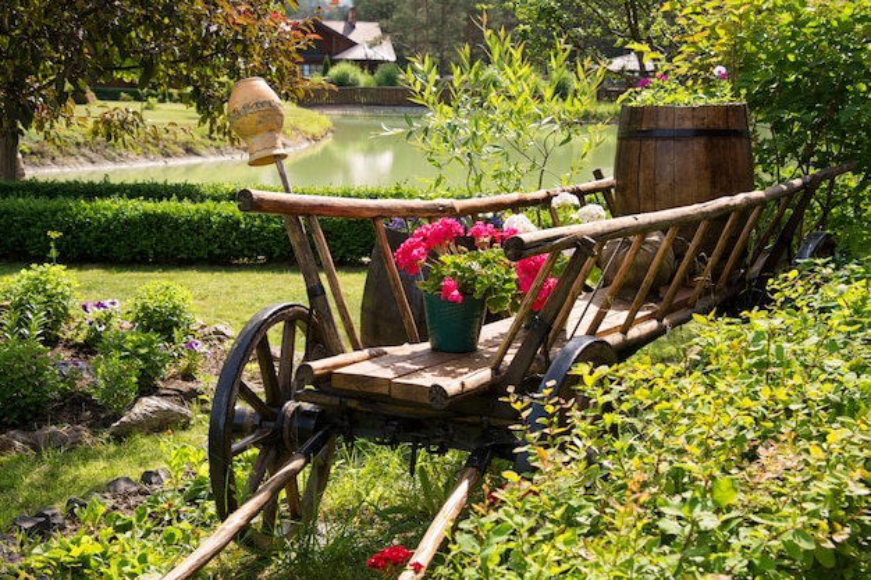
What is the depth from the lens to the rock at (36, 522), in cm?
371.9
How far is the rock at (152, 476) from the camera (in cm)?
416.0
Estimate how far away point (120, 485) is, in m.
4.090
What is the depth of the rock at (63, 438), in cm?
484.4
